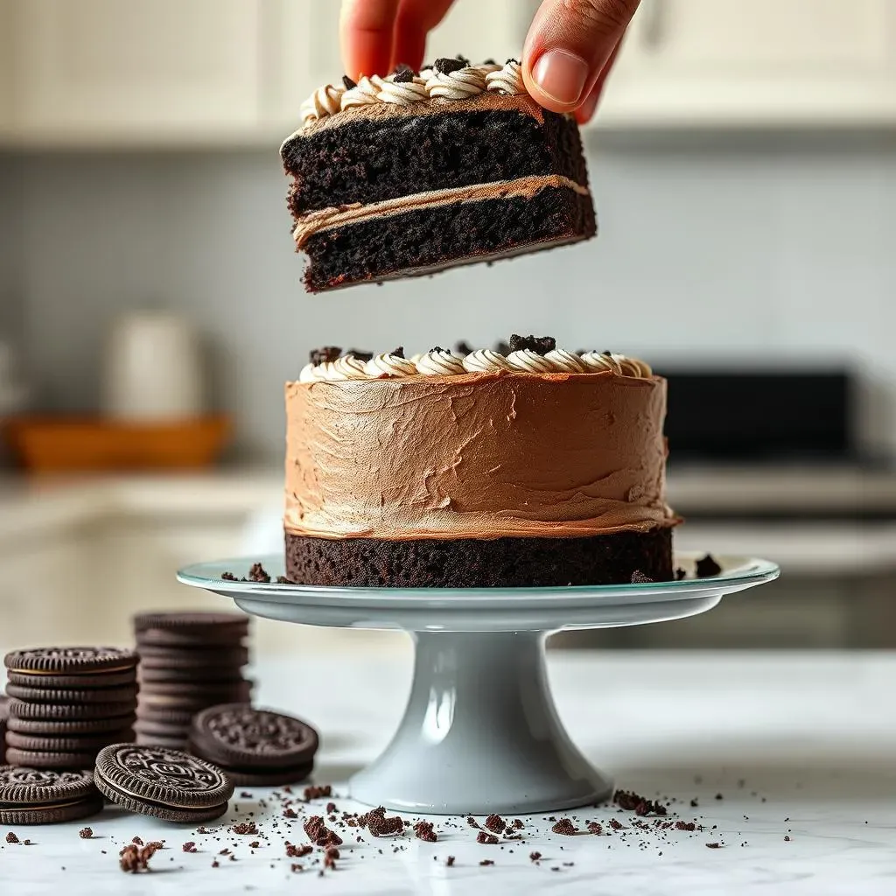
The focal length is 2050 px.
Bigger object, the cake stand or the whole cake at pixel column 475, row 469? answer pls
[a] the whole cake [b] the cake stand
Answer: b
What size is the dark chocolate sponge layer at pixel column 479, row 561 along its longest edge?
[a] 3.1in [b] 6.0in
Answer: b
What's the end-to-end length of the chocolate sandwich cookie at pixel column 163, row 783?
[a] 3.6in [b] 1.9in
Answer: b
how far away is the whole cake at pixel column 475, row 469 from the camera in this shot
[a] 31.9in [b] 67.3in
Answer: a
